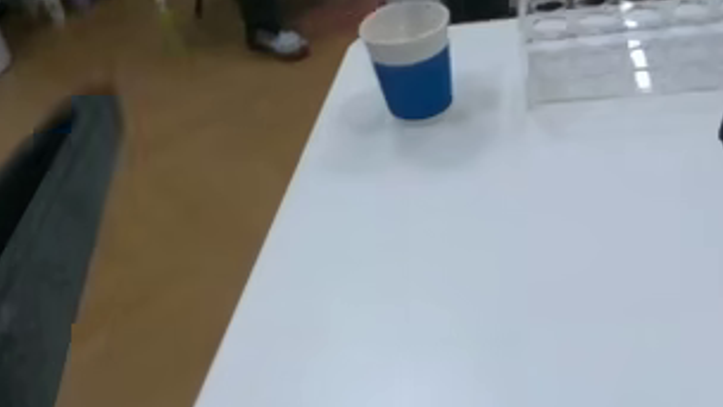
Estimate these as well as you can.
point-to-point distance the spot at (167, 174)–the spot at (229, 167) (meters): 0.18
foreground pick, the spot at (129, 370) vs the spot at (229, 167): spot at (129, 370)
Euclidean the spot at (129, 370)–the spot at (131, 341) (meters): 0.07
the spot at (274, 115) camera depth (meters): 2.15
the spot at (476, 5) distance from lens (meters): 2.25
